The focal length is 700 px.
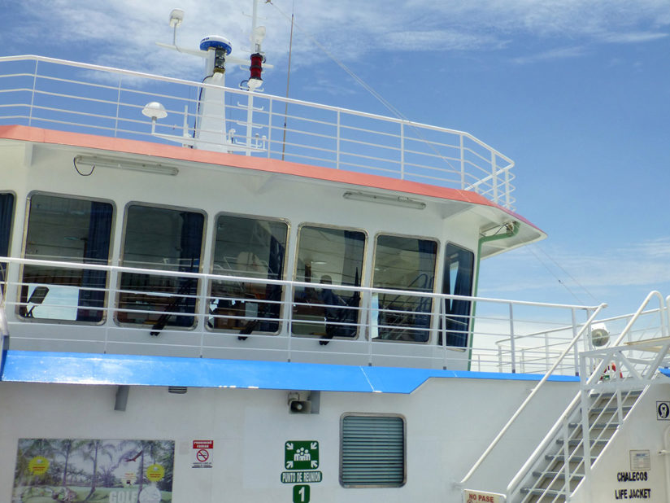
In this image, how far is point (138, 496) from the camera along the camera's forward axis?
752 cm

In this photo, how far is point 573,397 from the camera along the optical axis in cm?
950

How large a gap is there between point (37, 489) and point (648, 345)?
701 cm

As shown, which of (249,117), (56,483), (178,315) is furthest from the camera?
(249,117)

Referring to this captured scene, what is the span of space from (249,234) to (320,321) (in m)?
1.54

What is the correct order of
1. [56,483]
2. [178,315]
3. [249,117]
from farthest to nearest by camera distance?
[249,117]
[178,315]
[56,483]

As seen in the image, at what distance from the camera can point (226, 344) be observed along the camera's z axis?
9.04m

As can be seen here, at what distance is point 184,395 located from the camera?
7.78 meters

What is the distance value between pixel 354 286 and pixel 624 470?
4229 mm

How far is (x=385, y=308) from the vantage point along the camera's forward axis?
10.0m

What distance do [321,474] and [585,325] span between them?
4112 millimetres

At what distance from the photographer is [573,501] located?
840cm

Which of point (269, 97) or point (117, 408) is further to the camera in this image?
point (269, 97)

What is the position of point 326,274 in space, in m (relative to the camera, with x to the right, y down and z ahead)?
(-0.12, 0.33, 9.80)

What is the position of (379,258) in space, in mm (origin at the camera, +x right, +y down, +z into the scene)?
(645, 100, 10144)

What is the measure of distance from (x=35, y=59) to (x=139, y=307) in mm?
3471

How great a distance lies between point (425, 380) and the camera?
8.62 m

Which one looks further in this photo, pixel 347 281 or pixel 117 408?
pixel 347 281

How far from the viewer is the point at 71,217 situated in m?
9.04

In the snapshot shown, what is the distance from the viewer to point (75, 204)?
357 inches

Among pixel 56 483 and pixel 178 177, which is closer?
pixel 56 483

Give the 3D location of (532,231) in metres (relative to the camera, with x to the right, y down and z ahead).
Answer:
(3.37, -0.34, 11.85)

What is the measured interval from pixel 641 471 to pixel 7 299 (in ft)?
27.0
